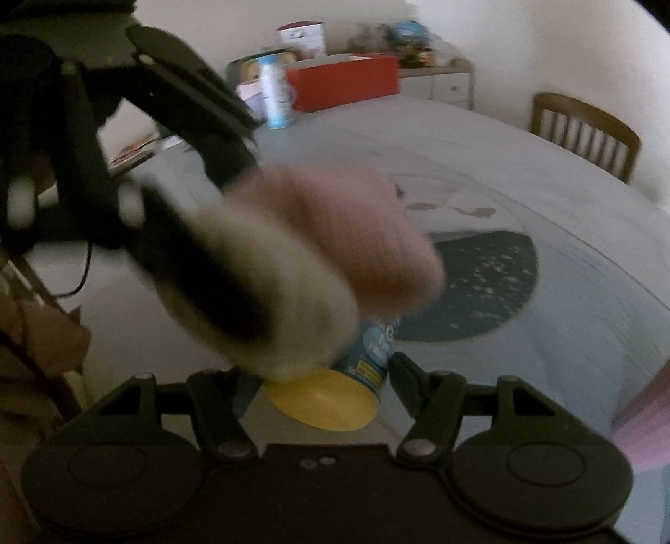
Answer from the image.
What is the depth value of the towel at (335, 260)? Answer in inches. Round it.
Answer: The towel at (335, 260) sits about 4 inches away.
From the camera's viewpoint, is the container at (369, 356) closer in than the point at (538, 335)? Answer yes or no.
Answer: Yes.
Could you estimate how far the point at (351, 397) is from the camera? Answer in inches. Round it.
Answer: Looks like 5 inches.
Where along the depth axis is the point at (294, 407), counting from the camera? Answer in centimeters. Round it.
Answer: 12 centimeters, roughly.
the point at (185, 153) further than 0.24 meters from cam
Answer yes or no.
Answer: Yes.
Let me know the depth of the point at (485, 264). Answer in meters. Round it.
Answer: Estimated at 0.25 meters.
